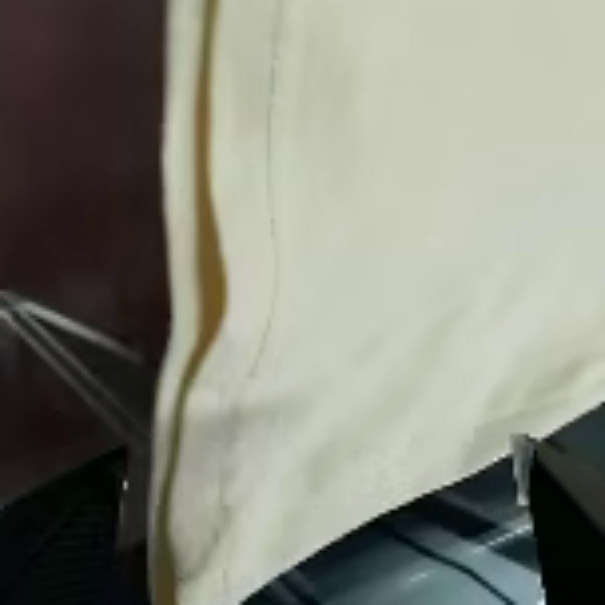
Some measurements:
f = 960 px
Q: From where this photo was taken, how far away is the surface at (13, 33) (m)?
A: Maybe 0.134 m.
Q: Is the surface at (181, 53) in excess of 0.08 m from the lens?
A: yes
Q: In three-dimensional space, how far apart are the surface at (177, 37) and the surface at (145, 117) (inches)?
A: That's roughly 0.5 in.
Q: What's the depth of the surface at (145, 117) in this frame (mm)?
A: Roughly 151 mm from the viewpoint.
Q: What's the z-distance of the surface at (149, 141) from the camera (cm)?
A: Roughly 15.3 cm from the viewpoint.
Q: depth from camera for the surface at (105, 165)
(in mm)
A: I'd say 151 mm.
